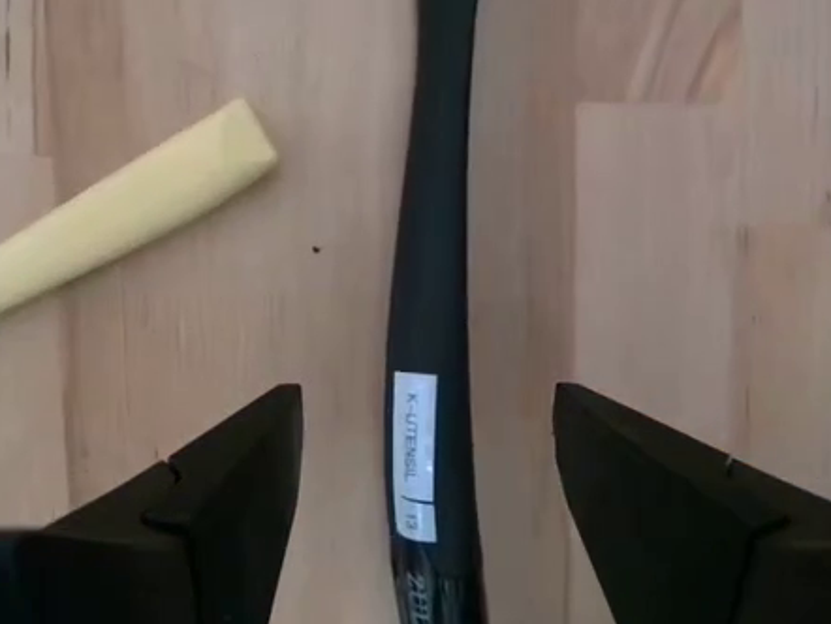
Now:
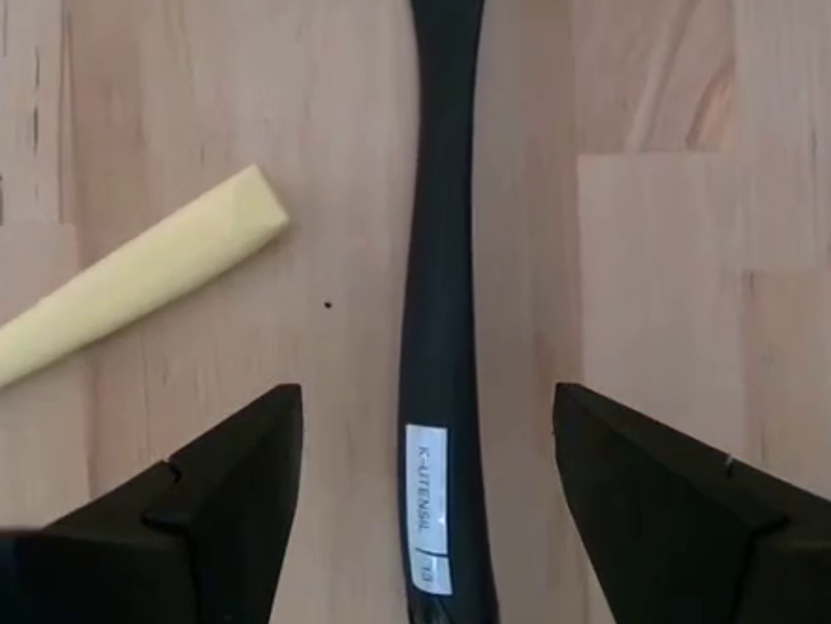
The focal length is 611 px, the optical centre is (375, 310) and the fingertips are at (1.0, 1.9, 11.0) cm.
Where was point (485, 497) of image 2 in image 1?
[471, 450]
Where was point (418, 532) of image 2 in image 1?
[404, 480]
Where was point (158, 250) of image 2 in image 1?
[140, 185]
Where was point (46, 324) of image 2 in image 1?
[19, 261]
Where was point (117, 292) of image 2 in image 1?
[96, 228]
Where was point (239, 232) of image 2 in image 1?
[227, 167]
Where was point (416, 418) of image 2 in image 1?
[405, 368]
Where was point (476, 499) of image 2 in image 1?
[464, 452]
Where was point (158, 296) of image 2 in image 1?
[141, 232]
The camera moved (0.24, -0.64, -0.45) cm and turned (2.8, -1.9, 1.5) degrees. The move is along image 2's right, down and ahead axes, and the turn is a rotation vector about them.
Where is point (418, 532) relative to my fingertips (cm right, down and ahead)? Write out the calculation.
In image 1: (404, 480)
Lens distortion: small
Corrected for the turn = (404, 480) rotated by (-2.8, 1.9, -1.5) degrees = (430, 512)
Disparity in y = 512 - 532 = -20 px
Pixels from centre = 512 - 310 = 202 px
Depth = (focal length · move down - pixels from centre · move ahead) / disparity = (611 · (-0.64) - 202 · (-0.45)) / (-20) = (-391.04 - (-90.9)) / (-20) = -300.14 / (-20) = 15.0 cm
Right of the camera = (x - centre x) · depth / focal length = (418 - 375) · 15.0 / 611 = 1.1 cm
Down from the camera = (y - centre y) · depth / focal length = (532 - 310) · 15.0 / 611 = 5.5 cm
From the fingertips = (right, down, depth) - fingertips = (1.1, 5.5, 15.0) - (1.0, 1.9, 11.0) = (0.1, 3.6, 4.0) cm
Between the fingers? no
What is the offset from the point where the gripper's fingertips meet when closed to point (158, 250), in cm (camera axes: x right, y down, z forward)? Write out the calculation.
In image 1: (140, 185)
Lens distortion: small
Corrected for the turn = (140, 185) rotated by (-2.8, 1.9, -1.5) degrees = (162, 223)
Disparity in y = 223 - 250 = -27 px
Pixels from centre = 223 - 310 = -87 px
Depth = (focal length · move down - pixels from centre · move ahead) / disparity = (611 · (-0.64) - (-87) · (-0.45)) / (-27) = (-391.04 - 39.15) / (-27) = -430.19 / (-27) = 15.9 cm
Right of the camera = (x - centre x) · depth / focal length = (158 - 375) · 15.9 / 611 = -5.6 cm
Down from the camera = (y - centre y) · depth / focal length = (250 - 310) · 15.9 / 611 = -1.6 cm
From the fingertips = (right, down, depth) - fingertips = (-5.6, -1.6, 15.9) - (1.0, 1.9, 11.0) = (-6.6, -3.5, 4.9) cm
Between the fingers? no
